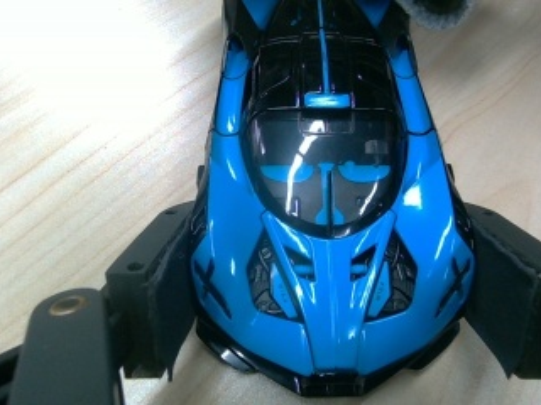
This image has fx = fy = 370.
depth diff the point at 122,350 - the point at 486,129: -69 mm
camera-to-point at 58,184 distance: 125 mm
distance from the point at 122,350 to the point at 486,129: 135 mm
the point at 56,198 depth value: 123 mm
